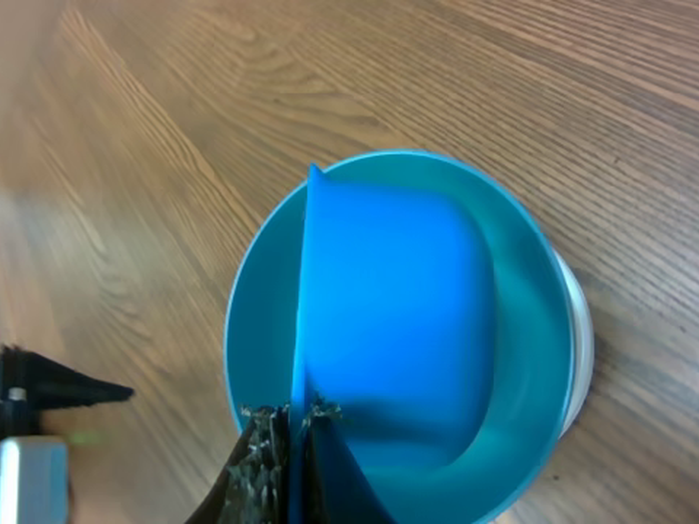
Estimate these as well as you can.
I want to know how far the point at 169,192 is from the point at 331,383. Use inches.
16.7 in
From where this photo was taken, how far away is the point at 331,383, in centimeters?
9.8 cm
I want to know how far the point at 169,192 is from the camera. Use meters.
0.469 m
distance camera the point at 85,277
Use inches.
20.5 in
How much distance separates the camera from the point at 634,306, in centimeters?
25.1 cm
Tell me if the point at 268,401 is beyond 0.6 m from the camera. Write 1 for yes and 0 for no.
0
